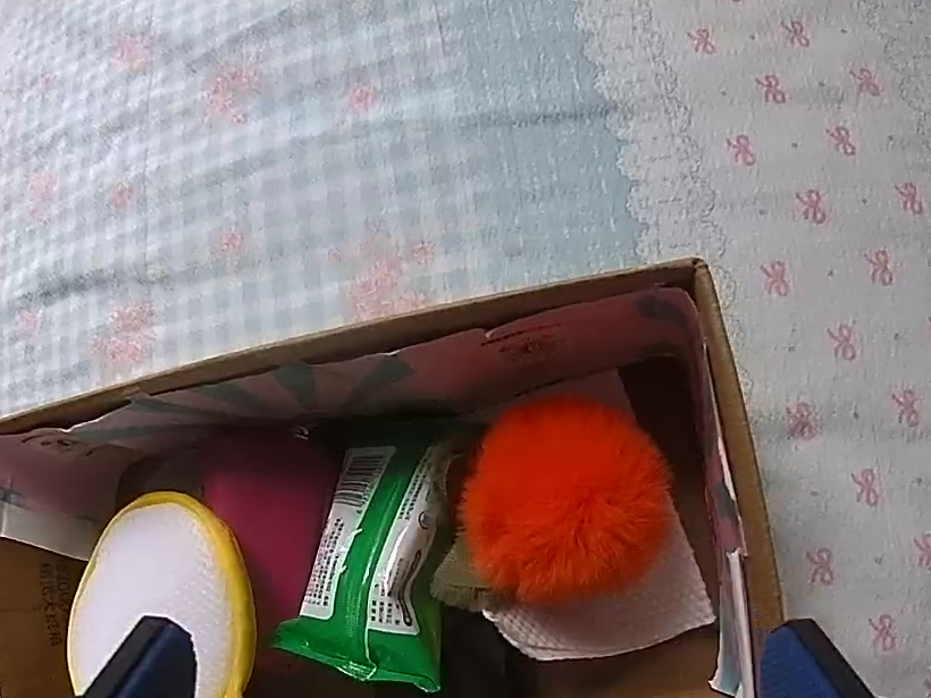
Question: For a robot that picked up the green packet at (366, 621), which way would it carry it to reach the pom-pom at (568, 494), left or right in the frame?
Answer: right

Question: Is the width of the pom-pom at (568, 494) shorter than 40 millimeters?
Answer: Nope.

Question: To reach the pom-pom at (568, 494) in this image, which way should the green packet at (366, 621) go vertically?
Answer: up

